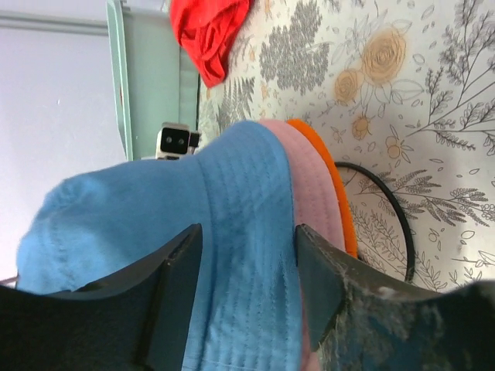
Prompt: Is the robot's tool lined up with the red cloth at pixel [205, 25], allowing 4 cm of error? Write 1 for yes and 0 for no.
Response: 0

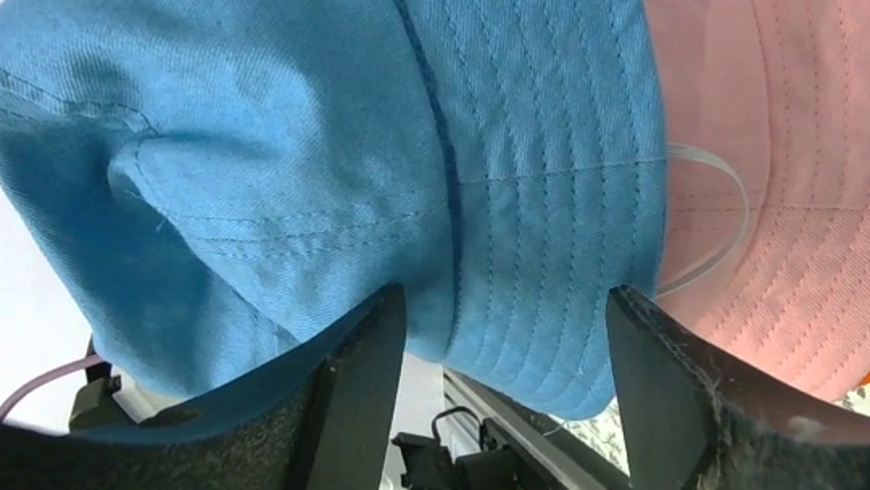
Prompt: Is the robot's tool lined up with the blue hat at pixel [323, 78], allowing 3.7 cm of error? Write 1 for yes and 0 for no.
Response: 0

